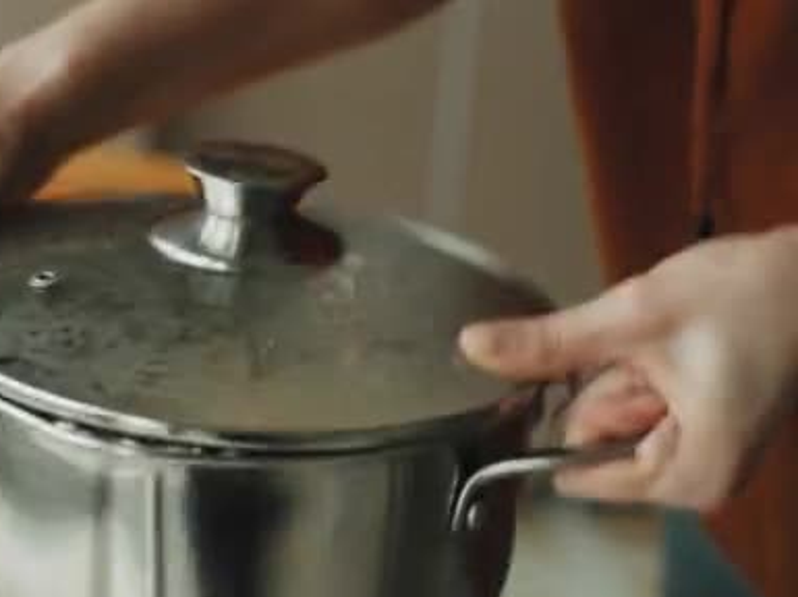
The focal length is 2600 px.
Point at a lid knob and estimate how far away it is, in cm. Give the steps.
Location: (235, 202)
Edge pixels: (166, 256), (299, 154)
Apparent size = √((299 - 166)² + (256 - 154)²) = 168 px
Real size ≈ 6.3 cm
Depth = focal length × real size / apparent size = 2600 × 6.3 / 168 = 97.5 cm
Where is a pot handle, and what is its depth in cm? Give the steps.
Location: (533, 467)
Edge pixels: (452, 508), (639, 438)
Apparent size = √((639 - 452)² + (508 - 438)²) = 200 px
Real size ≈ 6.9 cm
Depth = focal length × real size / apparent size = 2600 × 6.9 / 200 = 89.7 cm
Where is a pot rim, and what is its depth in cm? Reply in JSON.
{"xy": [197, 440], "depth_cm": 87.7}
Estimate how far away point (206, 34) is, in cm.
115.4
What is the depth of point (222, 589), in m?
0.916
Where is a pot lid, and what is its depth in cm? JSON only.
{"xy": [218, 311], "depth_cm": 95.3}
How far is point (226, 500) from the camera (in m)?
0.894
